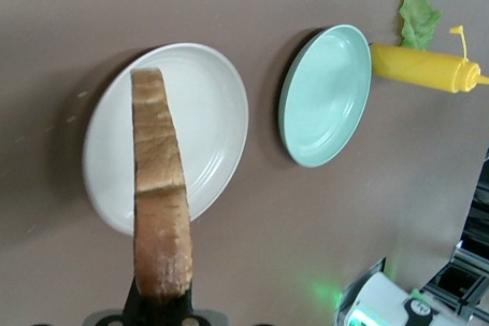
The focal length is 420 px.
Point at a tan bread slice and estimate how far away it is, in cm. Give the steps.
Position in the image: (161, 211)
Endpoints: (135, 188), (185, 185)
Span in pixels = sqrt((185 - 135)^2 + (188 - 185)^2) = 50 px
True span ≈ 1.6 cm
Distance = focal length * true span / span in pixels = 420 * 1.6 / 50 = 13.4 cm
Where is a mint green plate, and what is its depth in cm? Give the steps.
Position in the image: (325, 93)
Endpoints: (304, 164), (344, 25)
Span in pixels = sqrt((344 - 304)^2 + (164 - 25)^2) = 145 px
True span ≈ 20.0 cm
Distance = focal length * true span / span in pixels = 420 * 20.0 / 145 = 57.9 cm
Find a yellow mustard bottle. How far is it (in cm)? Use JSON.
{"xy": [450, 73], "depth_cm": 56.5}
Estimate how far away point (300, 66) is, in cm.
51.6
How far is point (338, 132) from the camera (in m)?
0.64
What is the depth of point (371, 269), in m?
0.97
